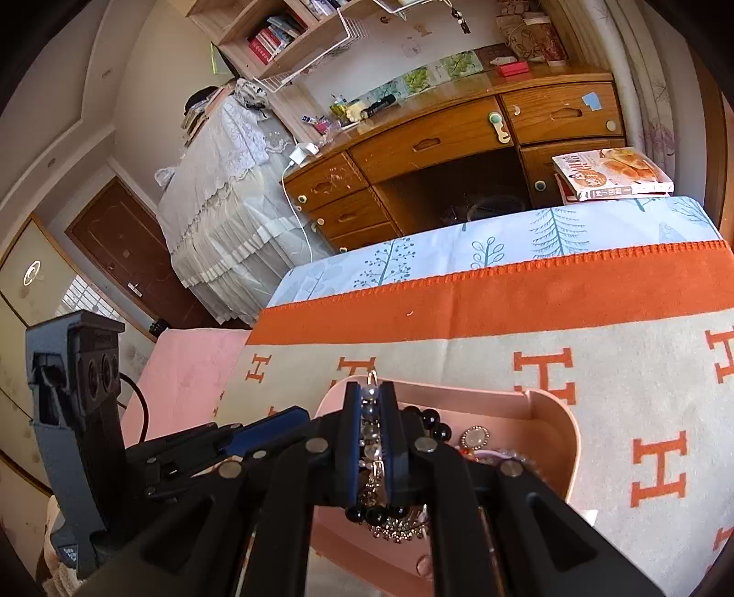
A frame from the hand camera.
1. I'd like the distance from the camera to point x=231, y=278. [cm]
151
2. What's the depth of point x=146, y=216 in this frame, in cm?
232
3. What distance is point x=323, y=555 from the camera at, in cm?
13
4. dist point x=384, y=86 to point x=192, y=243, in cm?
141
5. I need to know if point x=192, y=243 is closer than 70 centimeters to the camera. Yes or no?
no
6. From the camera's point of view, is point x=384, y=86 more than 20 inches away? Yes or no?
yes
